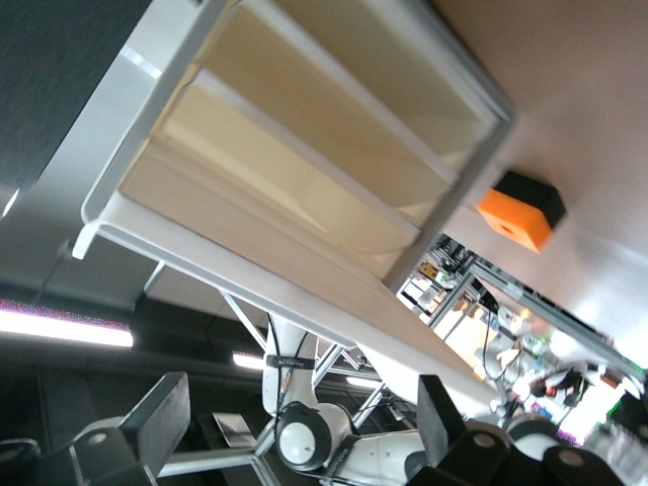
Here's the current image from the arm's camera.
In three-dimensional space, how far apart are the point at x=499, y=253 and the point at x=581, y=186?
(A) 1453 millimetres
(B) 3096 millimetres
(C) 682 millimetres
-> C
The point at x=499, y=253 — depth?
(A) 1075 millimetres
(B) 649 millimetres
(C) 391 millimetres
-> A
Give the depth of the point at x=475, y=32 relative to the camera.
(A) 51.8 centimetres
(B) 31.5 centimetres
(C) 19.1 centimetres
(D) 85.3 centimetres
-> B
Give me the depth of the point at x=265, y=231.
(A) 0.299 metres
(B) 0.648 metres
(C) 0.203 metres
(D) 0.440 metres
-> A
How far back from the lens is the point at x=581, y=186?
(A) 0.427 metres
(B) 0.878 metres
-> A
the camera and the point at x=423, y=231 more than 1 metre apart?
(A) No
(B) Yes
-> A
